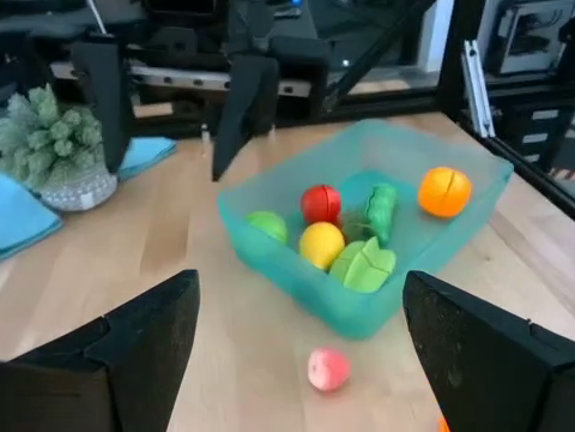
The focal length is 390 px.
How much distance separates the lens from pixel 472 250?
399 millimetres

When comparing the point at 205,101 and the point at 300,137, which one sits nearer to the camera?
the point at 205,101

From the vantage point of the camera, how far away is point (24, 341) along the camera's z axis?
12.68 inches

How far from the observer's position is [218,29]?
0.838ft

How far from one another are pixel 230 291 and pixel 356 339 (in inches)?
4.84

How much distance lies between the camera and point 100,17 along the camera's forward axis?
81.2cm

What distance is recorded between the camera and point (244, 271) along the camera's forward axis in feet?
1.257

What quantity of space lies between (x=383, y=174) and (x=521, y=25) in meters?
3.291

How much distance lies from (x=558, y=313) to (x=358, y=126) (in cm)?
28.5

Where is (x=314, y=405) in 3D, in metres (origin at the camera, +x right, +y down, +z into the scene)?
(0.019, 0.134, 0.274)

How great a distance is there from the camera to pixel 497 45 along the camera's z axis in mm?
3080

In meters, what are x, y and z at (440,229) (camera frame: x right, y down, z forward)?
(0.163, 0.015, 0.425)

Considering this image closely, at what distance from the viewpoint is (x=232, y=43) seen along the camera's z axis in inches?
10.20

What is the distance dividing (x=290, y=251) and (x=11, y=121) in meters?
0.345

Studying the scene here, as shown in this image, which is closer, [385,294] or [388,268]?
[385,294]

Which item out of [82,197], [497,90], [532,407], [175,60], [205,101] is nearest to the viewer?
[532,407]

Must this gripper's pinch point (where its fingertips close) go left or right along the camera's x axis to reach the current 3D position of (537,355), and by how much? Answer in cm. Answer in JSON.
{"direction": "right", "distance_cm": 3.6}

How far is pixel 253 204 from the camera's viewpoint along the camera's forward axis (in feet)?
1.327

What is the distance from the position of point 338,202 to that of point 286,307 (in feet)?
0.445

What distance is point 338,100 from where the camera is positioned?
25.20 inches

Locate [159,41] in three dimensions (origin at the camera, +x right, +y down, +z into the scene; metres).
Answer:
(-0.083, -0.113, 0.248)

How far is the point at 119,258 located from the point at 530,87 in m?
0.719

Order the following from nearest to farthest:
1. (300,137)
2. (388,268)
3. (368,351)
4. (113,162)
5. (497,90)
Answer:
1. (113,162)
2. (368,351)
3. (388,268)
4. (300,137)
5. (497,90)

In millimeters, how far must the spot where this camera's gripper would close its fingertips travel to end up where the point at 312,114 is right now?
201

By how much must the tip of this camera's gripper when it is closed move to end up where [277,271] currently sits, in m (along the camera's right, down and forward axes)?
(-0.014, 0.030, 0.242)

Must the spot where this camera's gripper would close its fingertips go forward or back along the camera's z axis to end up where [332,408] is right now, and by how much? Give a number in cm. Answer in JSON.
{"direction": "forward", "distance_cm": 16.2}
